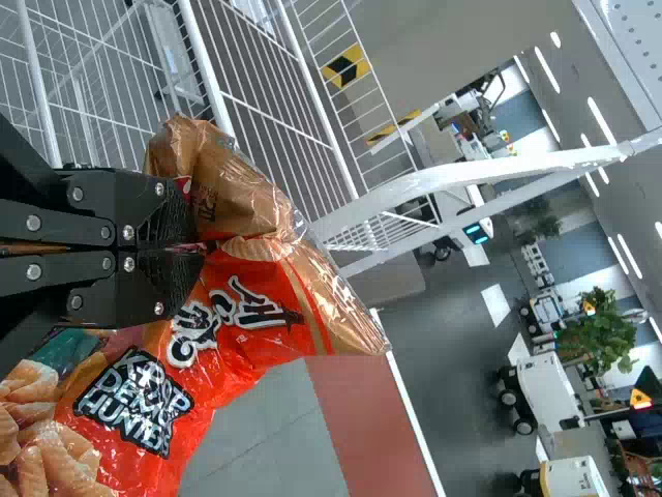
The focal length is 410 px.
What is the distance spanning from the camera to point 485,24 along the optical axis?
1.786 meters

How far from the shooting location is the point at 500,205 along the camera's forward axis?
0.504 meters

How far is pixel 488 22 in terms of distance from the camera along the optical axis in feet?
5.829

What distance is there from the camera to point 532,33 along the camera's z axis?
1.961 meters

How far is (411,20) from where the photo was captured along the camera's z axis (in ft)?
5.321

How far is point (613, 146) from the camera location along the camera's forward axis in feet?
1.496

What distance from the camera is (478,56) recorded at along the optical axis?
1991 mm

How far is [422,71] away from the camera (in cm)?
196.8

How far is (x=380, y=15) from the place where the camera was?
5.547ft
